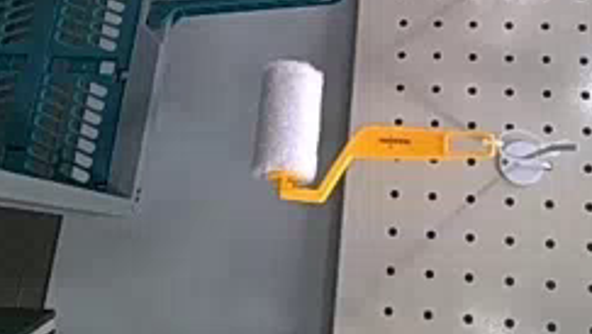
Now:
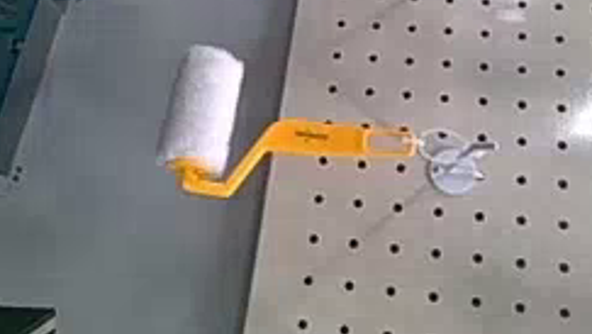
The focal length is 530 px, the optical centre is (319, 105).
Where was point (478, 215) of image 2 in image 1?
[548, 203]
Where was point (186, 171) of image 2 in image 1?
[281, 181]
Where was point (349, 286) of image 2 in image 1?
[429, 274]
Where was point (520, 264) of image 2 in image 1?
[590, 248]
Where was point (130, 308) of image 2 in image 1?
[222, 300]
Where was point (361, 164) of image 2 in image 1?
[433, 160]
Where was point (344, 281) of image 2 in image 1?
[424, 270]
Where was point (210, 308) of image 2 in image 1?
[297, 297]
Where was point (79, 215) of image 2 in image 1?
[165, 216]
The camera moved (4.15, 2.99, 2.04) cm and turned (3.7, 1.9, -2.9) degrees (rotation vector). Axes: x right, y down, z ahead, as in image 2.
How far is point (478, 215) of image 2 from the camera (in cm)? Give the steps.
In image 1: (548, 203)
Lens distortion: small
Corrected for the turn = (548, 203) rotated by (-3.7, -1.9, 2.9) degrees = (525, 248)
Parallax in x = 525 - 478 = 47 px
Pixels from centre = 525 - 319 = 206 px
Depth = (focal length * move right - pixels from centre * move ahead) / parallax = (530 * 4.15 - 206 * 2.04) / 47 = (2199.5 - 420.24) / 47 = 1779.26 / 47 = 37.9 cm
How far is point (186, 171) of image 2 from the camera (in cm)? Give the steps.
In image 1: (281, 181)
Lens distortion: small
Corrected for the turn = (281, 181) rotated by (-3.7, -1.9, 2.9) degrees = (258, 214)
Parallax in x = 258 - 186 = 72 px
Pixels from centre = 258 - 319 = -61 px
Depth = (focal length * move right - pixels from centre * move ahead) / parallax = (530 * 4.15 - (-61) * 2.04) / 72 = (2199.5 - (-124.44)) / 72 = 2323.94 / 72 = 32.3 cm
